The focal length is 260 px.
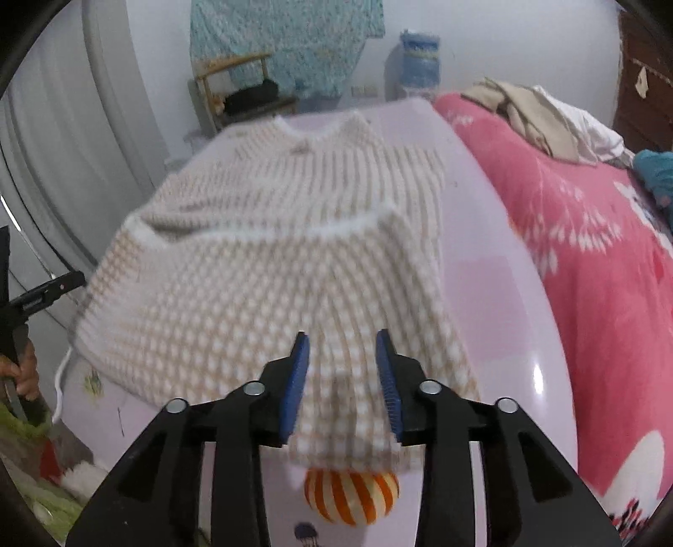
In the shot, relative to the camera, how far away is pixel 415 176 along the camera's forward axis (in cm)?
25.8

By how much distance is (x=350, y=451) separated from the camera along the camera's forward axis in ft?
0.372

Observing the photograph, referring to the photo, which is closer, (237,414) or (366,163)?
(237,414)

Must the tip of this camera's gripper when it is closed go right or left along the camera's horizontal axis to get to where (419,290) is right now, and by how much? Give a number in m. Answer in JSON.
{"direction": "right", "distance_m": 0.047}

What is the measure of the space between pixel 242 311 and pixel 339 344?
0.073 m

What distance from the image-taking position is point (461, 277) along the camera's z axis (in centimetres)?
19.7

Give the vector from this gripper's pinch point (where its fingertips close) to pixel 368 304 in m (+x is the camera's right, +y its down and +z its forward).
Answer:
(0.015, -0.018, 0.039)

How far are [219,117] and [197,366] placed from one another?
4.397ft

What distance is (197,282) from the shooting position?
0.628 feet

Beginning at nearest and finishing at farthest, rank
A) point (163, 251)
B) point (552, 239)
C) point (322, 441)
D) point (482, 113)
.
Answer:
point (322, 441), point (552, 239), point (163, 251), point (482, 113)

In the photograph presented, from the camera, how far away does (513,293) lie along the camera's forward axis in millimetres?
178

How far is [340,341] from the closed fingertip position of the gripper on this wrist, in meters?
0.025

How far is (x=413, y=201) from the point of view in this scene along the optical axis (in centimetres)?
23.0

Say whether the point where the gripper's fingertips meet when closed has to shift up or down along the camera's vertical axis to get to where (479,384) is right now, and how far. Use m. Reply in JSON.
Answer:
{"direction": "down", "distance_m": 0.035}

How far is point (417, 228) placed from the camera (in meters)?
0.209

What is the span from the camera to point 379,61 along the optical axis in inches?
49.39

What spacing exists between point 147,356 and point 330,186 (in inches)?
9.30

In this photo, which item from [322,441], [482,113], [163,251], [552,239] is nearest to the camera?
[322,441]

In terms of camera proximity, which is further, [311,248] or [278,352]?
[311,248]

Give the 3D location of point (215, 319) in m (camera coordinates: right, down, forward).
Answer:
(-0.090, 0.030, 0.166)

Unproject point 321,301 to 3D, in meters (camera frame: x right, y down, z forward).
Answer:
(-0.015, 0.017, 0.174)

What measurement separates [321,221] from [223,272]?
0.094 metres

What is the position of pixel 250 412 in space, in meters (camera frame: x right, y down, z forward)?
(-0.027, 0.040, 0.065)

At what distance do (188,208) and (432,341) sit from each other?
305 mm

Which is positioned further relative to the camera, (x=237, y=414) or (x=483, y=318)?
(x=483, y=318)

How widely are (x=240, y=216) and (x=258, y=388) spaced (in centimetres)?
20.1

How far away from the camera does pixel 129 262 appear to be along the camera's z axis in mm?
242
